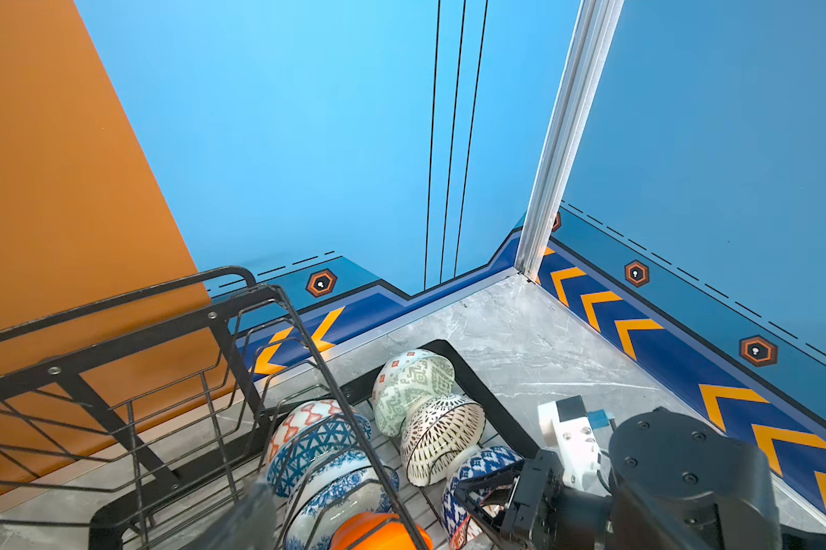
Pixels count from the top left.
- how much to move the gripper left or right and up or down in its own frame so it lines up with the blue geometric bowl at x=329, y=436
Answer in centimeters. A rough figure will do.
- Left by 11 centimeters, down by 18 centimeters.
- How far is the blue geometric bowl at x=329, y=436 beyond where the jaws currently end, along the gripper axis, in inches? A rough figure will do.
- 8 inches.
